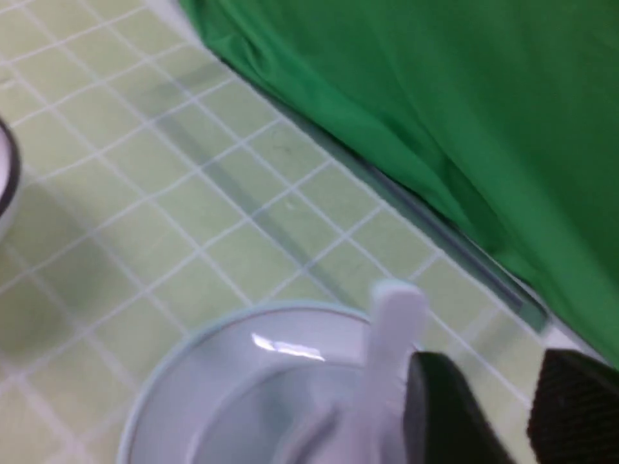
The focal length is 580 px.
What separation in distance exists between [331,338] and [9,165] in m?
0.190

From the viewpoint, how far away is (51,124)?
38.2 cm

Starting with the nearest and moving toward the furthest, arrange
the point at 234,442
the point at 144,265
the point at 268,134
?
the point at 234,442 → the point at 144,265 → the point at 268,134

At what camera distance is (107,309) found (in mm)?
315

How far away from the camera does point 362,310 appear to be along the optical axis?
348 millimetres

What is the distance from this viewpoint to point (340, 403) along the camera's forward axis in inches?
11.58

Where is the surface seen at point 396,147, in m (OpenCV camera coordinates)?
(0.058, -0.056, 0.392)

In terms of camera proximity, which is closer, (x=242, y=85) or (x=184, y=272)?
(x=184, y=272)

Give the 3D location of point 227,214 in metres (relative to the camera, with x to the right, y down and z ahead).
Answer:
(-0.052, -0.011, 0.368)

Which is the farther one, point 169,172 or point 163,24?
point 163,24

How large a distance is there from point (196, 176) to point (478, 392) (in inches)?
8.55

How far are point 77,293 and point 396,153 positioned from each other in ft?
0.713

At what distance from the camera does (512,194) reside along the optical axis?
354mm

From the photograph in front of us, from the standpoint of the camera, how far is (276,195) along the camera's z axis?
386 millimetres

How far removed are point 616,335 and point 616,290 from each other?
28 millimetres

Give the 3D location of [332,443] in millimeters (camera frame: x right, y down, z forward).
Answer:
(11, 101, 280)

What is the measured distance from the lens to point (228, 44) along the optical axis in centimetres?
44.1

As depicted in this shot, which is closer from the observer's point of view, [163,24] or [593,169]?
[593,169]

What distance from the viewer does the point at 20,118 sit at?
1.245 ft

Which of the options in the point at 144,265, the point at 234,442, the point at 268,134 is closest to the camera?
the point at 234,442

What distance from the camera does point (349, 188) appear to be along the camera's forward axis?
0.403 meters

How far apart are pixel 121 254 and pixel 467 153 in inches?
8.45

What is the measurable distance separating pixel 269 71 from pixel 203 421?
256mm
